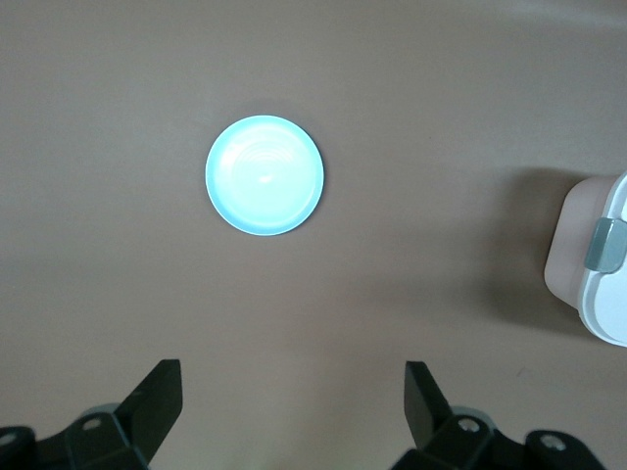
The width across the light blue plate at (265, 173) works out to 7 in.
